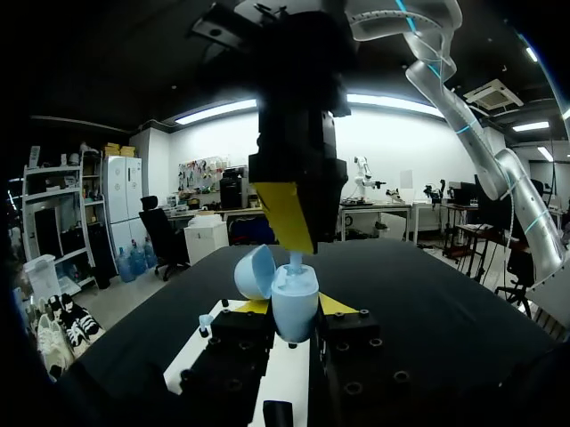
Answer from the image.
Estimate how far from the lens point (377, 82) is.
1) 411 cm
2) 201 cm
2
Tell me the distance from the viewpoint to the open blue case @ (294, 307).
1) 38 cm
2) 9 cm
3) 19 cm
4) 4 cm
2
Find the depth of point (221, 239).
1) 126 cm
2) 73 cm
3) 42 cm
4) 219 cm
4
